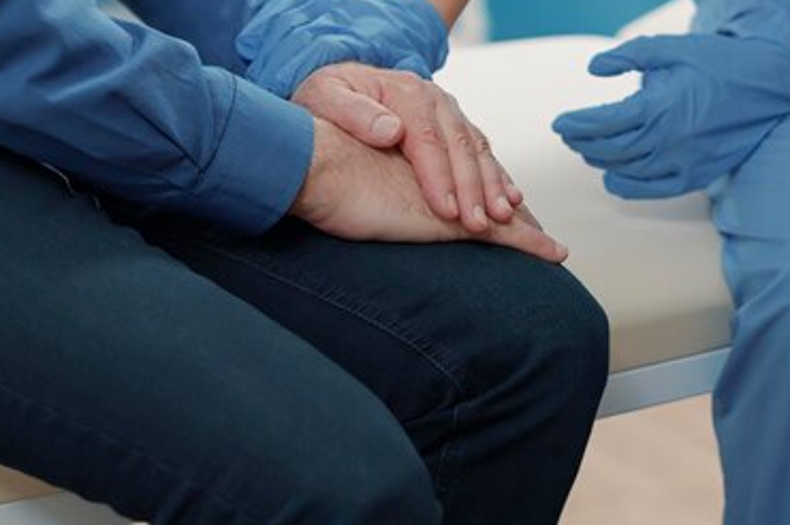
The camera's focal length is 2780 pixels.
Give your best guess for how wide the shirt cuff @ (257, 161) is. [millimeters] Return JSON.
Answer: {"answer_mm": 58}
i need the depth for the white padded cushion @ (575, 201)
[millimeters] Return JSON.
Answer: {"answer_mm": 2043}
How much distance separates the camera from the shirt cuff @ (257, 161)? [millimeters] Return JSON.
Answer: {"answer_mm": 1779}
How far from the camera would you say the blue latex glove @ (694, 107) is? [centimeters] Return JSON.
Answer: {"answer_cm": 200.9}
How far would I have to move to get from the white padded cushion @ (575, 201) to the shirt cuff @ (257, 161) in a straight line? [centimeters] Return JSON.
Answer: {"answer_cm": 34.8}
